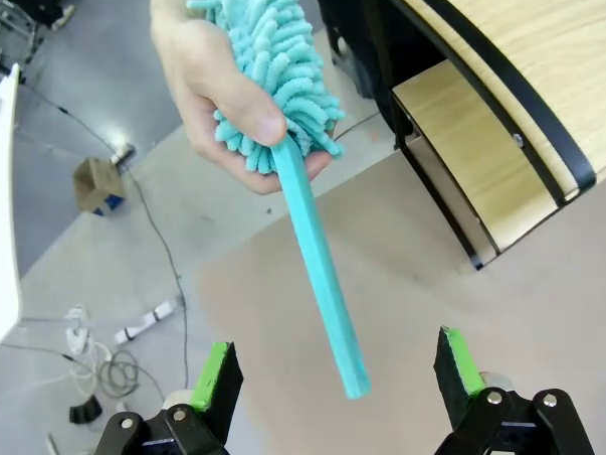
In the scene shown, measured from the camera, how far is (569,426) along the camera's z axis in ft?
0.23

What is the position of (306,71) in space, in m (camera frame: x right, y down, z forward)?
(0.001, -0.084, 0.186)

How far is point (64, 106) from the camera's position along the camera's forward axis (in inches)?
92.13

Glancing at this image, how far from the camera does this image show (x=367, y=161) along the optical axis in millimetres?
1464

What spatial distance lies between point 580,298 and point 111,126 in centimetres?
241.6

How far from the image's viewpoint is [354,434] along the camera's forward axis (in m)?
0.45

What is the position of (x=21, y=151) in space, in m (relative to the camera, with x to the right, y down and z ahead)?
(-2.467, -0.677, 2.473)

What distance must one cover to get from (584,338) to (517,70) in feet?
1.41

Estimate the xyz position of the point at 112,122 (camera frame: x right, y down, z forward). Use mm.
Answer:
(-1217, -673, 2046)

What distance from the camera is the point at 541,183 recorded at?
0.29 metres

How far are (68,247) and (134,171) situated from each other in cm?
69.9

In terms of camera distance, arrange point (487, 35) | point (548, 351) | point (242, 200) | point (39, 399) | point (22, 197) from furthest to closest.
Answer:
point (22, 197) > point (39, 399) > point (242, 200) > point (548, 351) > point (487, 35)

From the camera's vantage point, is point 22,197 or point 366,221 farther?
point 22,197

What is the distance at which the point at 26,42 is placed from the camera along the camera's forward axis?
116.06 inches

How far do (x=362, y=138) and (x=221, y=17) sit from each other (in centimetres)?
135.4

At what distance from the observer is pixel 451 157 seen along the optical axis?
0.33 m

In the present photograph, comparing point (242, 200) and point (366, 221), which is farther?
point (242, 200)

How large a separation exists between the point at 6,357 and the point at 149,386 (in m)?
1.73

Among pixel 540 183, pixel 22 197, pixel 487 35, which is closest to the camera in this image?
pixel 487 35

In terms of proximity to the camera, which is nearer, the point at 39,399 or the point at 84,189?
the point at 84,189

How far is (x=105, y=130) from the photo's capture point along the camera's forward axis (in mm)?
2058

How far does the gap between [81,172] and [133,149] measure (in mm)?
332

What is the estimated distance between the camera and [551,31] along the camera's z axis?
148mm
